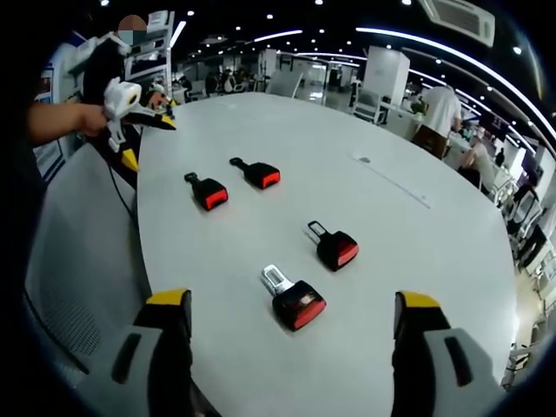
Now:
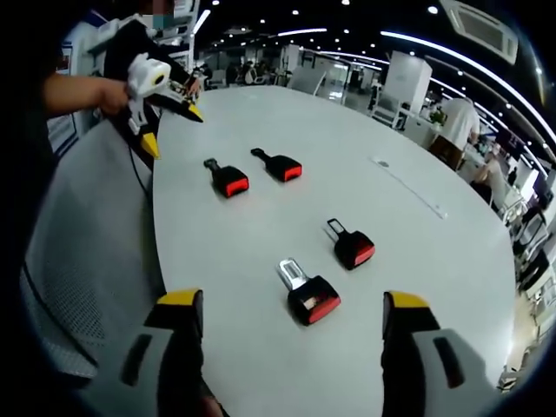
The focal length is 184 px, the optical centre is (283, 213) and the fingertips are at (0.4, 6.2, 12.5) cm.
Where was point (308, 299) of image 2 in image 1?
[292, 305]
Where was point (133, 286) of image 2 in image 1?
[126, 302]
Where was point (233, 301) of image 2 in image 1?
[220, 310]
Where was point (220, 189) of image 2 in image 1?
[200, 202]
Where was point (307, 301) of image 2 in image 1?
[292, 306]
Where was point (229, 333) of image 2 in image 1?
[219, 338]
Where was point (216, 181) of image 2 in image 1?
[196, 194]
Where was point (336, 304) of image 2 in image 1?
[321, 307]
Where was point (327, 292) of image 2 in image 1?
[311, 296]
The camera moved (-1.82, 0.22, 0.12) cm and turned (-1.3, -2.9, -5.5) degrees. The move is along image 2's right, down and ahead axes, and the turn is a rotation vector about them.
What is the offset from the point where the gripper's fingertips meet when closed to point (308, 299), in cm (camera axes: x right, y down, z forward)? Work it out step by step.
Match in image 1: (292, 305)
Lens distortion: too large to triangulate
Estimated depth: about 18.2 cm
Right of the camera: about 2.6 cm
Down from the camera: about 9.3 cm
Offset = (right, down, depth) - fingertips = (2.6, 9.3, 18.2) - (0.4, 6.2, 12.5) = (2.2, 3.1, 5.7) cm
Would the fingertips close on that exact spot? no
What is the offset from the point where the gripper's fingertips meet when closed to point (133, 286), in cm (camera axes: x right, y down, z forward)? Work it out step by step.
Match in image 1: (126, 302)
Lens distortion: too large to triangulate
Estimated depth: about 18.2 cm
Right of the camera: about -21.6 cm
Down from the camera: about 10.5 cm
Offset = (right, down, depth) - fingertips = (-21.6, 10.5, 18.2) - (0.4, 6.2, 12.5) = (-22.0, 4.3, 5.7) cm
Would the fingertips close on that exact spot? no
